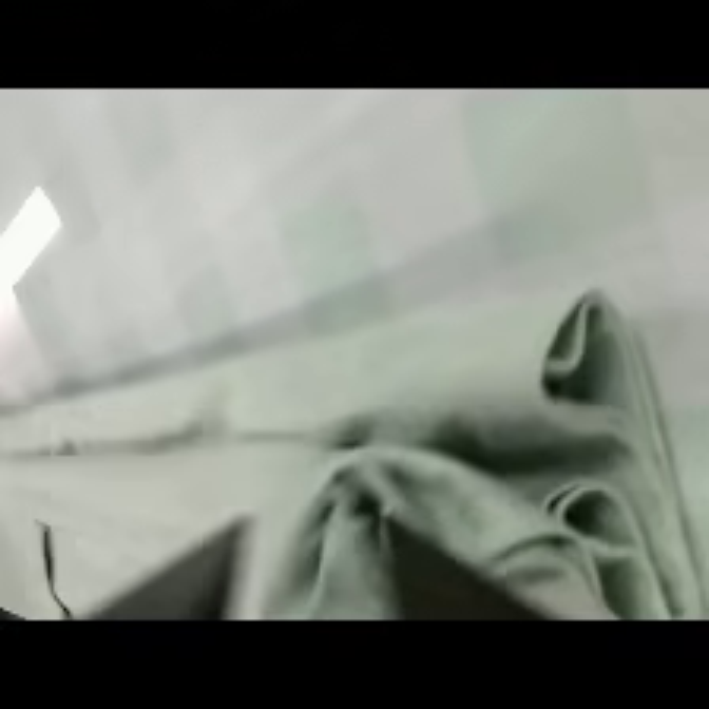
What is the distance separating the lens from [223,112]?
260mm

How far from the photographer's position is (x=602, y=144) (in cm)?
16.4

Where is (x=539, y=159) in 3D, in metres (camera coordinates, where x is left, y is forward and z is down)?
(-0.056, 0.177, -0.057)

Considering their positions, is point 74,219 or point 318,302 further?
point 74,219

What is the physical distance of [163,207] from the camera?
0.308 metres

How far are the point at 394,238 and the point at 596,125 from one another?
0.225ft

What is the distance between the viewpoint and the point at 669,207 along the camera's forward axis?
0.518 ft

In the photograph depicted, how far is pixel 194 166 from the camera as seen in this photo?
283 mm

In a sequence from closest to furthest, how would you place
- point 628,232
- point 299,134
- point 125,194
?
point 628,232, point 299,134, point 125,194

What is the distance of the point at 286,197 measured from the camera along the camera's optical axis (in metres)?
0.249

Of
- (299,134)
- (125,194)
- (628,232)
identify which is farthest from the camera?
(125,194)

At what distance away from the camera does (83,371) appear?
425mm

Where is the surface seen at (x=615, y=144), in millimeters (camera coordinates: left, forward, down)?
(-69, 162, -56)

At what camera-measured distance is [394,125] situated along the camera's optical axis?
0.206 m

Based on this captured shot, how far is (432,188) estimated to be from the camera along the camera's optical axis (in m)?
0.203

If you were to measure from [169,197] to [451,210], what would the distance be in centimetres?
14.4

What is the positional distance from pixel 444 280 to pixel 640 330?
0.060m

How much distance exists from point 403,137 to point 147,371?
0.203 m

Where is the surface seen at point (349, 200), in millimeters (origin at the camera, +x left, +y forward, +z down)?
(-13, 228, -61)

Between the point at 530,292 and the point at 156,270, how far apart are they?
0.193 metres

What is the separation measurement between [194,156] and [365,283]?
0.096 metres

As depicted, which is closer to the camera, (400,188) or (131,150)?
(400,188)

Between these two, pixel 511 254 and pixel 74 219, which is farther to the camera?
pixel 74 219
